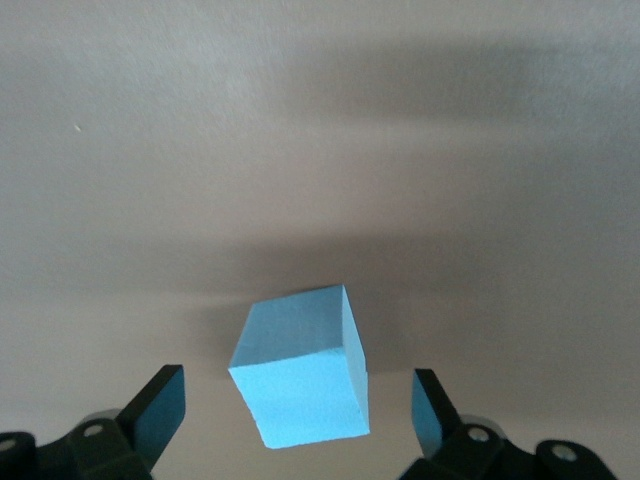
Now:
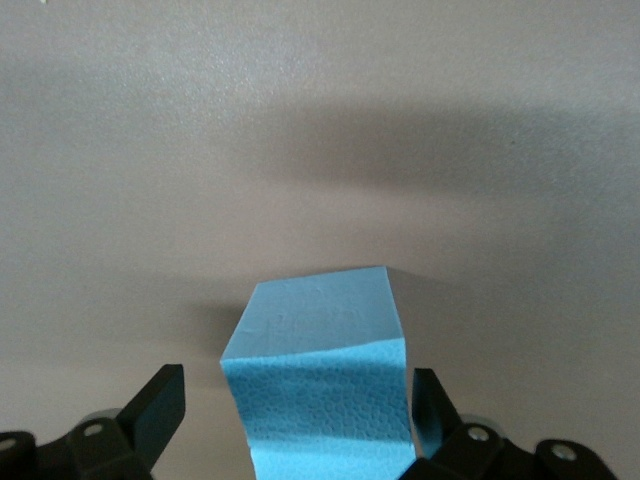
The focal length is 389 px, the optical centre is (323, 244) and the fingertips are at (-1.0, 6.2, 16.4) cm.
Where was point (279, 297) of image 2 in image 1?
[267, 316]
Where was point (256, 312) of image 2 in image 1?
[252, 329]
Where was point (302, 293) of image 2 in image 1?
[283, 312]
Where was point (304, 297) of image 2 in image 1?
[284, 315]
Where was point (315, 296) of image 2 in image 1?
[292, 314]
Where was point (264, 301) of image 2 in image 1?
[257, 320]
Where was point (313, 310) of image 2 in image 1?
[289, 326]
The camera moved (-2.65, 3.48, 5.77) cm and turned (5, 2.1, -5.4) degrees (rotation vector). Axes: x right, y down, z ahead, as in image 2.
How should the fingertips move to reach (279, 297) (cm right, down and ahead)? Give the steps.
Same point in image 1: (267, 316)
Lens distortion: small
Corrected for the turn = (267, 316) rotated by (-5, -2.1, 5.4) degrees = (243, 346)
Shift in y = 346 − 297 = 49 px
Pixels from centre = 346 − 244 = 102 px
Depth = (focal length × move down − pixels from centre × move ahead) ÷ shift = (389 × 3.48 − 102 × 5.77) ÷ 49 = (1353.72 − 588.54) ÷ 49 = 765.18 ÷ 49 = 15.6 cm
Right of the camera = (x − centre x) × depth ÷ focal length = (279 − 323) × 15.6 ÷ 389 = -1.8 cm
Down from the camera = (y − centre y) × depth ÷ focal length = (297 − 244) × 15.6 ÷ 389 = 2.1 cm
From the fingertips = (right, down, depth) − fingertips = (-1.8, 2.1, 15.6) − (-1.0, 6.2, 16.4) = (-0.8, -4.1, -0.8) cm
Is that point where the fingertips would close? no
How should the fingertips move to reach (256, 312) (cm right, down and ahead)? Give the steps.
Same point in image 1: (252, 329)
Lens distortion: small
Corrected for the turn = (252, 329) rotated by (-5, -2.1, 5.4) degrees = (226, 358)
Shift in y = 358 − 312 = 46 px
Pixels from centre = 358 − 244 = 114 px
Depth = (focal length × move down − pixels from centre × move ahead) ÷ shift = (389 × 3.48 − 114 × 5.77) ÷ 46 = (1353.72 − 657.78) ÷ 46 = 695.94 ÷ 46 = 15.1 cm
Right of the camera = (x − centre x) × depth ÷ focal length = (256 − 323) × 15.1 ÷ 389 = -2.6 cm
Down from the camera = (y − centre y) × depth ÷ focal length = (312 − 244) × 15.1 ÷ 389 = 2.6 cm
From the fingertips = (right, down, depth) − fingertips = (-2.6, 2.6, 15.1) − (-1.0, 6.2, 16.4) = (-1.6, -3.6, -1.3) cm
Is that point where the fingertips would close? no
